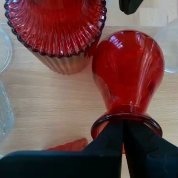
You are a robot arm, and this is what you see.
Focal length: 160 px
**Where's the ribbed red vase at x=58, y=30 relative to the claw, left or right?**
Left.

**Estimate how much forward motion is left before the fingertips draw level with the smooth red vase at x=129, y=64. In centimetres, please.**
Around 1.1 cm.

